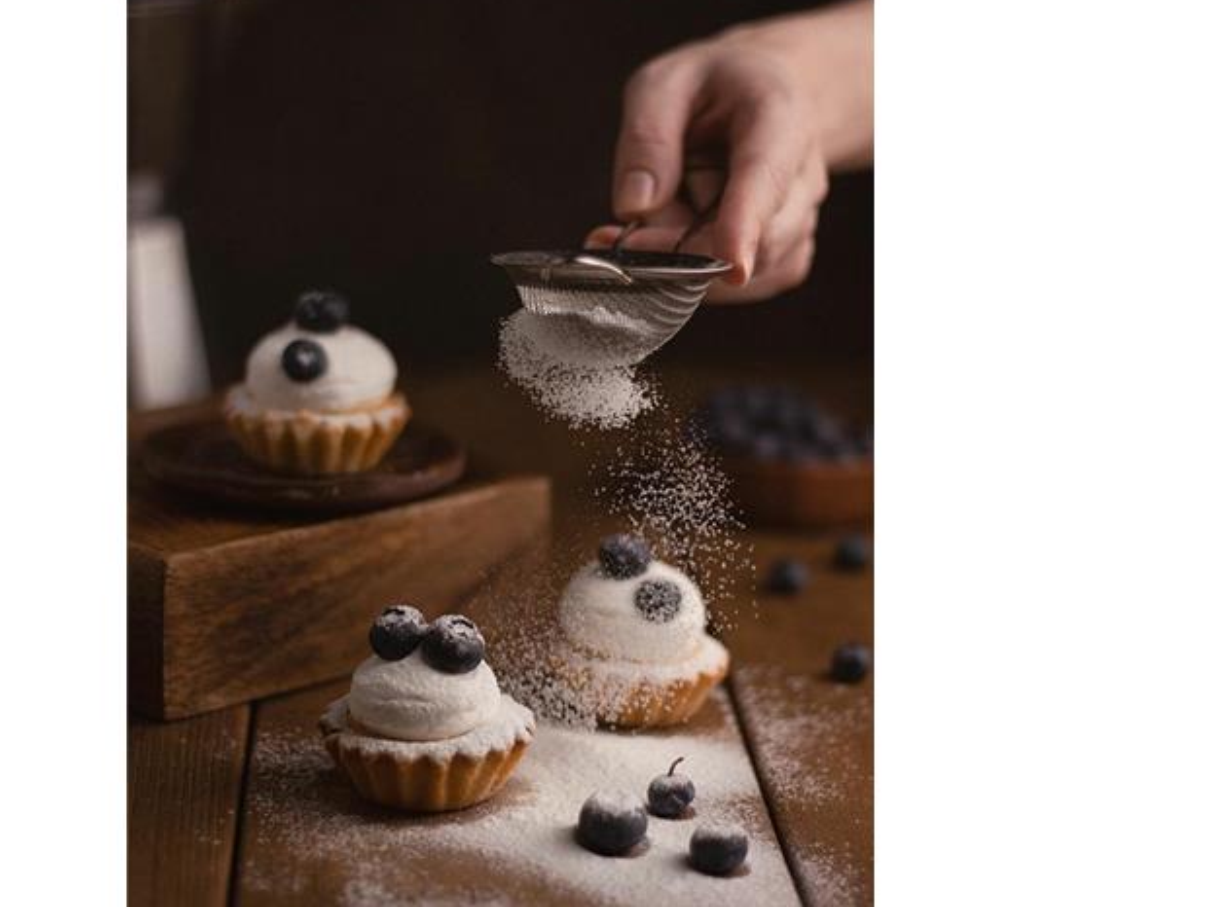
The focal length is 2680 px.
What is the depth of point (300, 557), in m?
0.954
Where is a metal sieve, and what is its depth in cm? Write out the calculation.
Pixel: (616, 289)
Opposite edges: (491, 261), (701, 296)
Apparent span = √((701 - 491)² + (296 - 261)²) = 213 px
True span ≈ 6.8 cm
Distance = focal length · true span / apparent span = 2680 · 6.8 / 213 = 85.6 cm
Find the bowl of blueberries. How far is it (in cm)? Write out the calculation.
Pixel: (789, 456)
Opposite edges: (699, 405), (873, 505)
Apparent span = √((873 - 699)² + (505 - 405)²) = 201 px
True span ≈ 8.6 cm
Distance = focal length · true span / apparent span = 2680 · 8.6 / 201 = 114.7 cm
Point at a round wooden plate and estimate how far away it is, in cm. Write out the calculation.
Pixel: (298, 493)
Opposite edges: (143, 462), (458, 477)
Apparent span = √((458 - 143)² + (477 - 462)²) = 315 px
True span ≈ 11.7 cm
Distance = focal length · true span / apparent span = 2680 · 11.7 / 315 = 99.5 cm
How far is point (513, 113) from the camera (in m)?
1.432
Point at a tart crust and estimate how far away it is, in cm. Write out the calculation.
Pixel: (429, 761)
Opposite edges: (335, 761), (524, 754)
Apparent span = √((524 - 335)² + (761 - 754)²) = 189 px
True span ≈ 6.0 cm
Distance = focal length · true span / apparent span = 2680 · 6.0 / 189 = 85.1 cm
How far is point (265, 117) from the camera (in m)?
1.536
